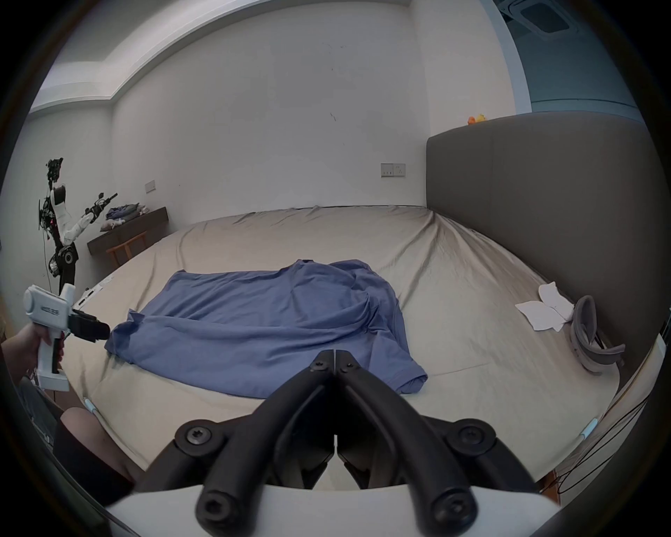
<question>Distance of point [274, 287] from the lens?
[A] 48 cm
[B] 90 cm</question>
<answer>A</answer>
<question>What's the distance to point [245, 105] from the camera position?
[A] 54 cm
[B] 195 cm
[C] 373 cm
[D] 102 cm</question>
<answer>D</answer>
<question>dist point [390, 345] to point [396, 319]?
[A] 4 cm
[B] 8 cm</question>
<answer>B</answer>
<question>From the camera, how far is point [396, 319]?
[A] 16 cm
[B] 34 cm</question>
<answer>B</answer>
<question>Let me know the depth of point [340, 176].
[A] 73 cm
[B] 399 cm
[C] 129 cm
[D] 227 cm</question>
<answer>C</answer>
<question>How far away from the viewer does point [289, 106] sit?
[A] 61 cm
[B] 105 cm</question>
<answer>B</answer>
